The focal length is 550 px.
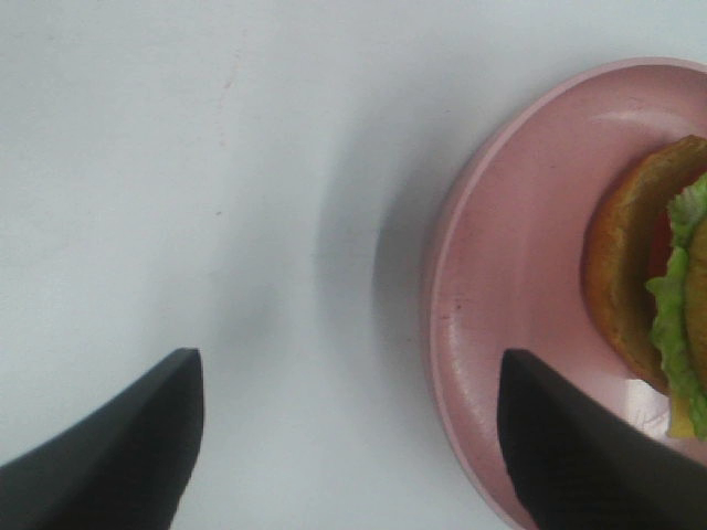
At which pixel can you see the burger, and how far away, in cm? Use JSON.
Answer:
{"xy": [652, 277], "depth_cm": 21.5}

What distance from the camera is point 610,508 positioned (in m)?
0.078

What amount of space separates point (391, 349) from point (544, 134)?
0.109 meters

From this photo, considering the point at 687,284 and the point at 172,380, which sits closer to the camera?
the point at 172,380

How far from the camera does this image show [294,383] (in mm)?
215

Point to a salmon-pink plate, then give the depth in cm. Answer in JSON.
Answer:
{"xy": [497, 287], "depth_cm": 23.1}

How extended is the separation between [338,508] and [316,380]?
2.05 inches

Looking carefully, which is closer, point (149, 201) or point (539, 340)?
point (149, 201)

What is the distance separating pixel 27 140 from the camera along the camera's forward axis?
19.0 cm

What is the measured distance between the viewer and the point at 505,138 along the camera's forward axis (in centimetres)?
20.4

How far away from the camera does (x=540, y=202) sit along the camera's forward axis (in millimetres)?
236

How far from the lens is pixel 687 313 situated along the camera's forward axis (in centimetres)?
18.7

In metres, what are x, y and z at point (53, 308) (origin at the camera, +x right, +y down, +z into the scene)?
(-0.105, 0.022, 0.194)

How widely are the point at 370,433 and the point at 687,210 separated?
143 millimetres

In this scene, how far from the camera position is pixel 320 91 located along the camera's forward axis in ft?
0.708

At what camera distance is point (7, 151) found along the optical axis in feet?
0.618

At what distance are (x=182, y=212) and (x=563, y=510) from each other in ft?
0.518

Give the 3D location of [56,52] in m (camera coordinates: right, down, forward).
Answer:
(-0.102, -0.066, 0.191)
